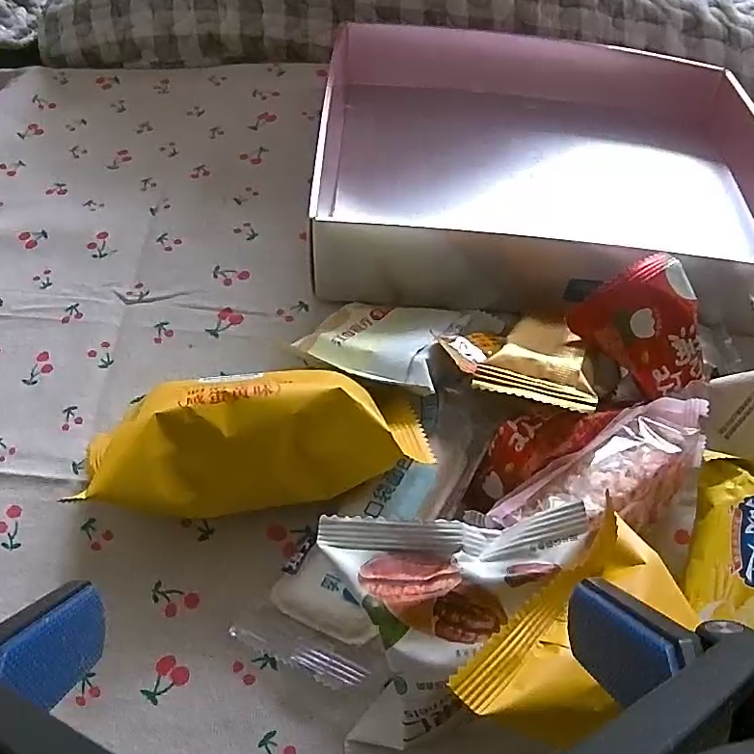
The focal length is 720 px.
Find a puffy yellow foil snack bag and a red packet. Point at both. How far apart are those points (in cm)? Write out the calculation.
Puffy yellow foil snack bag: pixel (209, 447), depth ~ 23.1 cm
Red packet: pixel (638, 317), depth ~ 24.1 cm
Gap across the image ~ 15.7 cm
Depth gap = 24.1 - 23.1 = 1.0 cm
Total distance = sqrt(gap across the image**2 + depth gap**2) = sqrt(15.7**2 + 1.0**2) = 15.7 cm
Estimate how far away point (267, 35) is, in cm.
43.0
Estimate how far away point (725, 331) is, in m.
0.294
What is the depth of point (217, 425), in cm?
23.0
